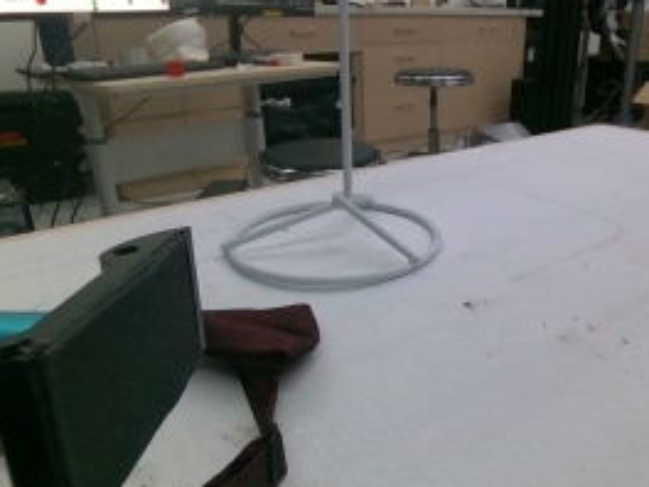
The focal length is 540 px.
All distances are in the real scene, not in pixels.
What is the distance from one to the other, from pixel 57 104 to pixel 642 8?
129.74 inches

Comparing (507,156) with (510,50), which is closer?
(507,156)

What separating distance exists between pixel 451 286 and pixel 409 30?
2969 millimetres

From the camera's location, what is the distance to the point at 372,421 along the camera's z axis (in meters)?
0.20

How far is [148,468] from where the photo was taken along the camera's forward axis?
0.18 meters

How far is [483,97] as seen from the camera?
10.842 feet

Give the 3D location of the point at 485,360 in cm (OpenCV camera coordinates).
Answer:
(6.9, 5.0, 22.4)

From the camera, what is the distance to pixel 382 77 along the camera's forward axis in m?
2.99

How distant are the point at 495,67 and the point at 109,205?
8.164ft

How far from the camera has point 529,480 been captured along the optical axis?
0.538 feet

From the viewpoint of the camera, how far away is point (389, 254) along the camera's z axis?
33.1 cm

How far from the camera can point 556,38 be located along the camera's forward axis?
5.528ft

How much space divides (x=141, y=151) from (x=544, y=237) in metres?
1.75

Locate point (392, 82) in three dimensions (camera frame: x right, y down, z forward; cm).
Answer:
(39.4, -93.0, 302.6)

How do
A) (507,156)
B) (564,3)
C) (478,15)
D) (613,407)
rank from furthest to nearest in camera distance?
(478,15)
(564,3)
(507,156)
(613,407)

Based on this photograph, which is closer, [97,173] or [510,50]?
[97,173]

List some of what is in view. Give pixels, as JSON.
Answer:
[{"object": "bow tie", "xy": [251, 338]}]

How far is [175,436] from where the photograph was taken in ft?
0.65
